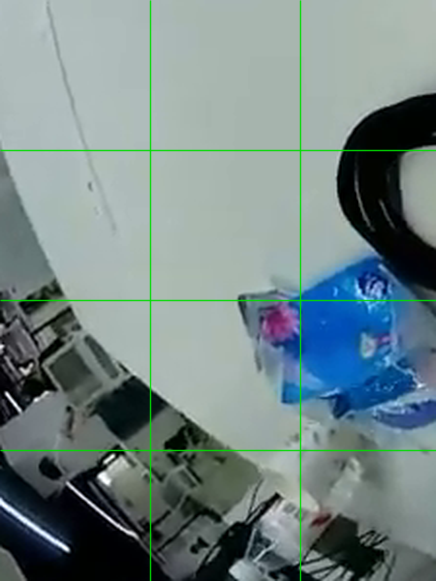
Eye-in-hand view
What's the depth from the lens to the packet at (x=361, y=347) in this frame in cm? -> 22.4 centimetres, roughly.
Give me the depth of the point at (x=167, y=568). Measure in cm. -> 463.1 centimetres from the camera.
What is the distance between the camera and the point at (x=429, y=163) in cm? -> The camera is 16.2 centimetres from the point at (x=429, y=163).
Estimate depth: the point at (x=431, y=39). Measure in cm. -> 12.6 centimetres, roughly.
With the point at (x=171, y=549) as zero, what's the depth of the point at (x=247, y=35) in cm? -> Looks like -454.3 centimetres.
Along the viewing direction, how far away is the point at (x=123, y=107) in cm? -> The point at (x=123, y=107) sits about 33.5 centimetres away.
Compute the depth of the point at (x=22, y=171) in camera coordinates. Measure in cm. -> 79.5 centimetres from the camera.
